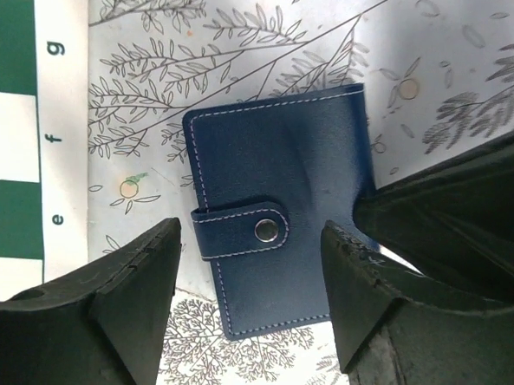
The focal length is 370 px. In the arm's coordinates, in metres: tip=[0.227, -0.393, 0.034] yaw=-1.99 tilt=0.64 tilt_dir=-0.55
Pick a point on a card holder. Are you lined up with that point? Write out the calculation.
Card holder: pixel (278, 150)
Going straight down, the gripper lands at: (247, 223)
Offset right in the picture ≈ 0.013 m
Offset up in the picture ≈ 0.030 m
Picture right, in the arm's axes = (cos(yaw), sin(yaw)) = (cos(-1.99), sin(-1.99)) = (-0.407, -0.913)
Picture up, in the arm's axes = (-sin(yaw), cos(yaw)) = (0.913, -0.407)
Move = offset right · picture right + offset up · picture up = 0.013 · (-0.407, -0.913) + 0.030 · (0.913, -0.407) = (0.022, -0.024) m
Target = tip + move = (0.227, -0.393) + (0.022, -0.024) = (0.249, -0.417) m
Distance to move = √(0.022² + (-0.024)²) = 0.033 m
Lined up (within 0.02 m)? 0.033 ≥ 0.02, so no
